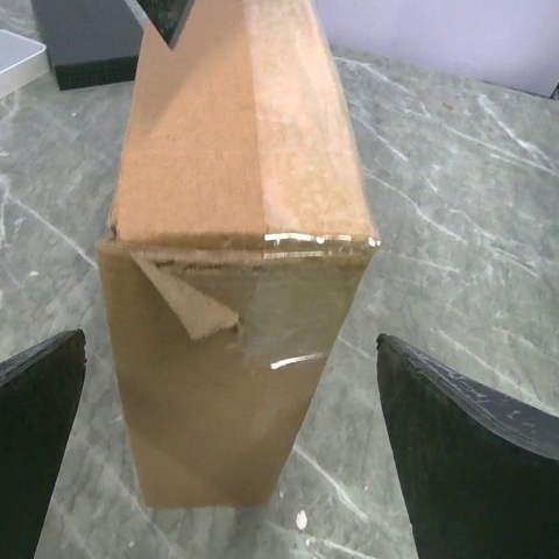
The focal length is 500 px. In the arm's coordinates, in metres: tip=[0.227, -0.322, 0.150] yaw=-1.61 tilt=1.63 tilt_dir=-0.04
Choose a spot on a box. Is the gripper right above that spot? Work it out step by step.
Box: at (235, 253)
Where the gripper would land: (229, 341)
Offset right in the picture ≈ 0.000 m
Offset up in the picture ≈ -0.008 m (as if seen from straight overhead; perspective puts the point's pixel above the landing spot)
Picture right, in the arm's axes = (cos(yaw), sin(yaw)) = (cos(-1.61), sin(-1.61)) = (-0.039, -0.999)
Picture up, in the arm's axes = (-sin(yaw), cos(yaw)) = (0.999, -0.039)
Move = offset right * picture right + offset up * picture up = 0.000 * (-0.039, -0.999) + (-0.008) * (0.999, -0.039) = (-0.008, 0.000) m
New position = tip + move = (0.227, -0.322) + (-0.008, 0.000) = (0.219, -0.322) m
Distance to move = sqrt((-0.008)^2 + 0.000^2) = 0.008 m
Lined up (within 0.02 m)? 0.008 < 0.02, so yes
